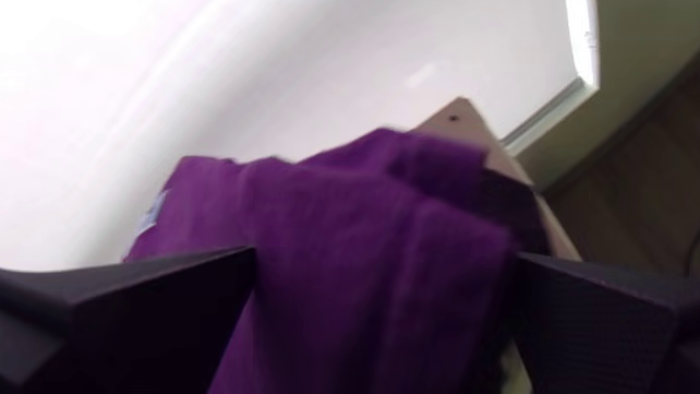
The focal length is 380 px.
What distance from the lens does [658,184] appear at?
883 millimetres

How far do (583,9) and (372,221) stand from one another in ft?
1.792

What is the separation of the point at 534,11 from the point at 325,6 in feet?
1.019

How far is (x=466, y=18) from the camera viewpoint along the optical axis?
0.417 metres

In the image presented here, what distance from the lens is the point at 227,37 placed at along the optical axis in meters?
0.337

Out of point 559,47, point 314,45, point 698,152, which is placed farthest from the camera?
point 698,152

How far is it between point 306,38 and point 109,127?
24.7cm

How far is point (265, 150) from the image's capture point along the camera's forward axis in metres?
0.479

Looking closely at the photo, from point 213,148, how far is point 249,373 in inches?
15.11

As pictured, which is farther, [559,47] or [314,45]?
[559,47]

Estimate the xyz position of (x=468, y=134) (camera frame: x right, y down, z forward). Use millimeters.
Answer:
(114, -59, 345)

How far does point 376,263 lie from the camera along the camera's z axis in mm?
96

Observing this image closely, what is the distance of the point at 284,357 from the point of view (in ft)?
0.337

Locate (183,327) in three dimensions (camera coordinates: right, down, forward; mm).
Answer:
(-36, 29, 71)

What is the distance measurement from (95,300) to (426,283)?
0.246ft

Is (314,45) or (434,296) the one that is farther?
(314,45)

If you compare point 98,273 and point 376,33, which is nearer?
point 98,273

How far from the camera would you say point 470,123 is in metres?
0.350

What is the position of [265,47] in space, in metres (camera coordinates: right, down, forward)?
(-0.091, -0.155, 0.364)

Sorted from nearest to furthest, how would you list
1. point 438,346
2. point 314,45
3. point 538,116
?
point 438,346 < point 314,45 < point 538,116

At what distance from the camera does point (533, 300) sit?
0.081 m

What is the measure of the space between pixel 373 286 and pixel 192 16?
321 millimetres

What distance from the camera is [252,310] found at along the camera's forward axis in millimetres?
111
